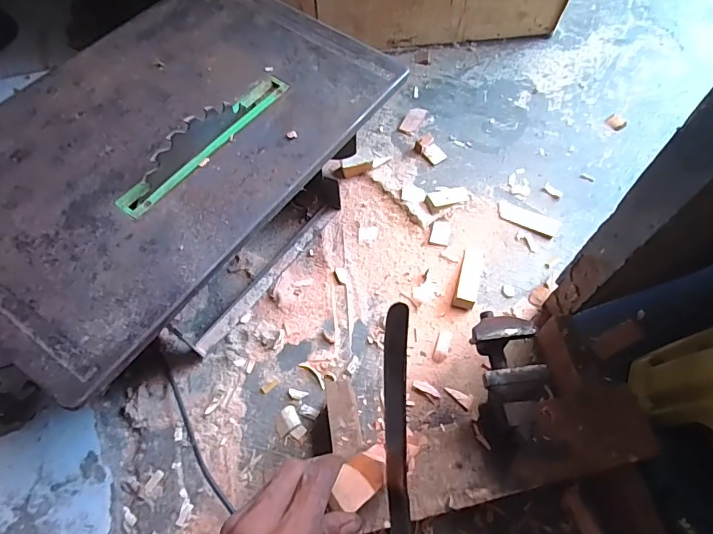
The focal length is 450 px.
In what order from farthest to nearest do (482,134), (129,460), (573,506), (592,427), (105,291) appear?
(482,134)
(129,460)
(573,506)
(592,427)
(105,291)

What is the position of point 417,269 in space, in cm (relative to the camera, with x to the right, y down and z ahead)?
(9.5, 0.3, 67.8)

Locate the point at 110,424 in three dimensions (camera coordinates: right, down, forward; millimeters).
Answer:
(-315, 203, 597)

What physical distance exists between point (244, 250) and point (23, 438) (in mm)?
362

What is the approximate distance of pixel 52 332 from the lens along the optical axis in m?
0.398

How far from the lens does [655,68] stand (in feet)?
2.788

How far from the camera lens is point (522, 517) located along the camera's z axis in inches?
20.51

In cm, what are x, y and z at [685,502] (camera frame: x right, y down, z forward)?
(35.6, 25.4, 46.5)

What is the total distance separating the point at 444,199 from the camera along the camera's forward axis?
72.2 cm

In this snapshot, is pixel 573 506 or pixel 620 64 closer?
pixel 573 506

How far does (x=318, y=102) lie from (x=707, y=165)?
0.384 m

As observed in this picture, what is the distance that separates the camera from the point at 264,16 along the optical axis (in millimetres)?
574

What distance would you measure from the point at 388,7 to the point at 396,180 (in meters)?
0.344

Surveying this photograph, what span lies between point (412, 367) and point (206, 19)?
1.724 feet

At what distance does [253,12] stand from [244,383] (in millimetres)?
485

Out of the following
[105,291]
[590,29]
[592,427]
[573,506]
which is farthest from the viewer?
[590,29]

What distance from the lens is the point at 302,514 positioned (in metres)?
0.292

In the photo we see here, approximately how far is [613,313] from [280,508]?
1.761 feet

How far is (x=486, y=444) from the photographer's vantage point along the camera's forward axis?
462 millimetres

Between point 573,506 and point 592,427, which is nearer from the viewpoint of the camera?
point 592,427

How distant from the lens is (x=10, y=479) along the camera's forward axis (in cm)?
56.4

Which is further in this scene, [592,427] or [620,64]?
[620,64]

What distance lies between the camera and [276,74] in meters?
0.540
